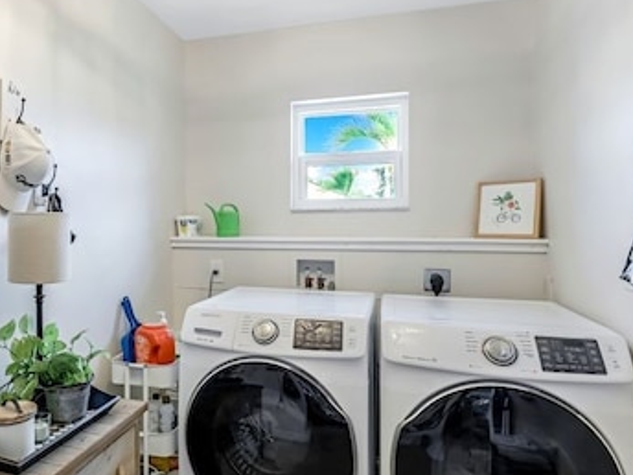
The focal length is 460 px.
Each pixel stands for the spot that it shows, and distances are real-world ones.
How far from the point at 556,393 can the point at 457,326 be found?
0.30 metres

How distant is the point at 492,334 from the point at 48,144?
5.20 ft

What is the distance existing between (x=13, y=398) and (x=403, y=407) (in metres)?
1.16

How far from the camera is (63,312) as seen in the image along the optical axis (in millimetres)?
1556

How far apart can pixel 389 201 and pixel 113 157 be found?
1444 mm

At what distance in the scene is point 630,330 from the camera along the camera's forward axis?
1.64m

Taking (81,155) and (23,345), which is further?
(81,155)

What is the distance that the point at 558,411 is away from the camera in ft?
5.05

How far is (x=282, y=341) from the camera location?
1.64 m

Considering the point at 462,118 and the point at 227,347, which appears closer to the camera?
the point at 227,347

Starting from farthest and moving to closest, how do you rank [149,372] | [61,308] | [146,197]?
[146,197]
[149,372]
[61,308]

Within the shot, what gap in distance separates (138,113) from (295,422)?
152cm

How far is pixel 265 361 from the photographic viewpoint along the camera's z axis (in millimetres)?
1632

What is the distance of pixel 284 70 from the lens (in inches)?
102

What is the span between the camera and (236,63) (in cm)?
262

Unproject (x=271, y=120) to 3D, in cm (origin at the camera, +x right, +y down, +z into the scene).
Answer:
(-28, -67, 262)

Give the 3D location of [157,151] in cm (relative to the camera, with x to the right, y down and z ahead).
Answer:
(-84, -45, 228)

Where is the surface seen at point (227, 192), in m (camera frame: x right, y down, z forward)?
(-0.54, -0.27, 2.66)

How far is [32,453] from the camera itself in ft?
3.17

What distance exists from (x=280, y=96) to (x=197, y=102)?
500 millimetres

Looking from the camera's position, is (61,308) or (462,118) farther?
(462,118)

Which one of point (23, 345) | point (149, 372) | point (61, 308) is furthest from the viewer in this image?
point (149, 372)

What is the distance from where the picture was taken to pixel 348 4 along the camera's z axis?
2362 mm
